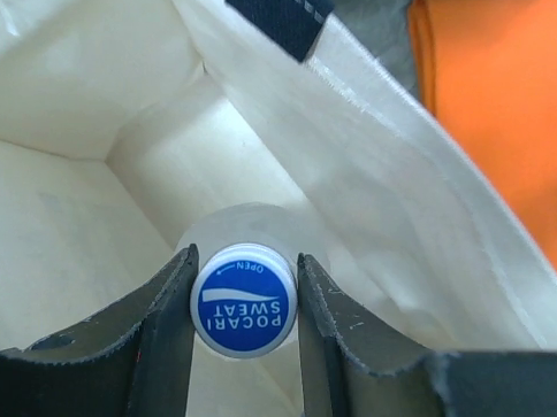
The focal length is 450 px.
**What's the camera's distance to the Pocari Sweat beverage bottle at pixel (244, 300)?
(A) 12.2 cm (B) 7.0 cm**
(A)

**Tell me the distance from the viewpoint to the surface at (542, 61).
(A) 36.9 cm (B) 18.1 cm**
(A)

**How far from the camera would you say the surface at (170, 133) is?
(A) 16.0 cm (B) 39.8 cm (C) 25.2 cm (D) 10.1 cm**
(B)

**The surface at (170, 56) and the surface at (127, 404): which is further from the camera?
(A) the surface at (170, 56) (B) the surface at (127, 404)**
(A)

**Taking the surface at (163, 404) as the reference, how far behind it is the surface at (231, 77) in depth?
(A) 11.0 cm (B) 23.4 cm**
(B)

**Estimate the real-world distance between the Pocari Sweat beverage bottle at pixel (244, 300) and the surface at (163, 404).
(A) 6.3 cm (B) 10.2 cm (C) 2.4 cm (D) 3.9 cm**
(D)

